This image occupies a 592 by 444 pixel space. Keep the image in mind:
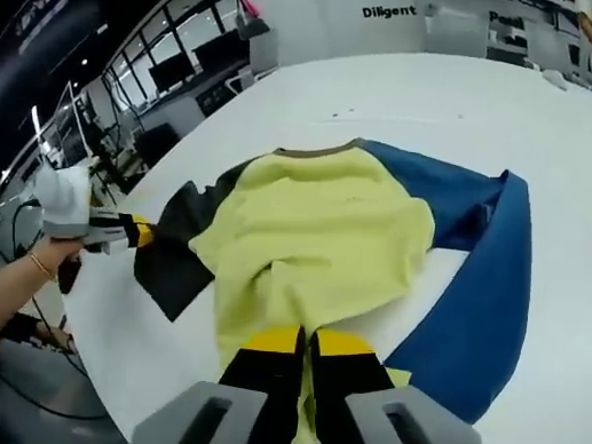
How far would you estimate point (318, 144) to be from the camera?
361 mm

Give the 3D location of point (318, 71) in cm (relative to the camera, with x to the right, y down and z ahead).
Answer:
(7.6, -51.5, 70.9)

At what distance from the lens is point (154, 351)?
202mm

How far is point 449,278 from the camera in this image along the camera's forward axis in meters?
0.167

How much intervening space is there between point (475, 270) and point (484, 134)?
0.248m

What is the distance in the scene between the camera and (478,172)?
225 millimetres

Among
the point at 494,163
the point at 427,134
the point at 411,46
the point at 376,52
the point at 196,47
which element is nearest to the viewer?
the point at 494,163

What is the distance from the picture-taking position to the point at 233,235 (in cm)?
22.6

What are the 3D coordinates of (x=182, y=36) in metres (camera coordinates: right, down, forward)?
(-1.943, -3.106, 2.822)

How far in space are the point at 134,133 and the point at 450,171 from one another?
3.210 meters

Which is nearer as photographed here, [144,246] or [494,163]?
[494,163]

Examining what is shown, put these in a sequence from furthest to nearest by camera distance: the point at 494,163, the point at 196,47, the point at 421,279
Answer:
1. the point at 196,47
2. the point at 494,163
3. the point at 421,279

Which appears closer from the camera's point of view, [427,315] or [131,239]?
[427,315]

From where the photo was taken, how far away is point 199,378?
0.565 feet

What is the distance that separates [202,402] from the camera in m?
0.051

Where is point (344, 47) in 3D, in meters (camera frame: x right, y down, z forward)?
(0.489, -1.818, 2.000)

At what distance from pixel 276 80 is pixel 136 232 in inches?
29.73

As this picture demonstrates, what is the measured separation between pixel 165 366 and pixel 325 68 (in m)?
0.917

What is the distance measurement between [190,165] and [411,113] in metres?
0.450

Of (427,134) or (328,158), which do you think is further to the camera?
(427,134)

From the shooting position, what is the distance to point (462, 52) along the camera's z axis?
1.024 meters

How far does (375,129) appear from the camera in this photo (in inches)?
13.57

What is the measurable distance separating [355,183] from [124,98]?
6.249 m
